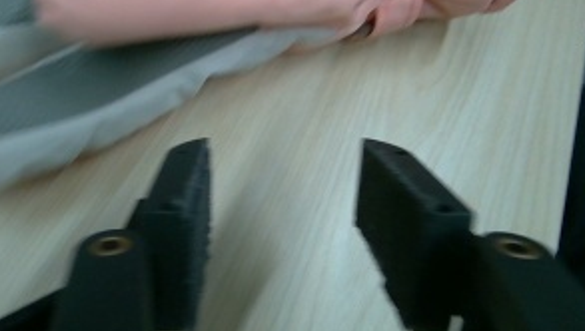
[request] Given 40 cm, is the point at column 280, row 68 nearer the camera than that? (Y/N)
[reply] Y
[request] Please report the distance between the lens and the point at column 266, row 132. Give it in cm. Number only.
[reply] 15.2
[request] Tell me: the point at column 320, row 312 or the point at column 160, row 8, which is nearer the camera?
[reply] point at column 160, row 8
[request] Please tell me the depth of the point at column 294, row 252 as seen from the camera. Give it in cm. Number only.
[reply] 14.1
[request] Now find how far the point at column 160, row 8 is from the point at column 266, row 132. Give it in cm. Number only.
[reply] 6.2
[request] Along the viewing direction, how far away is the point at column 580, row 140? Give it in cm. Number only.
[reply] 29.6
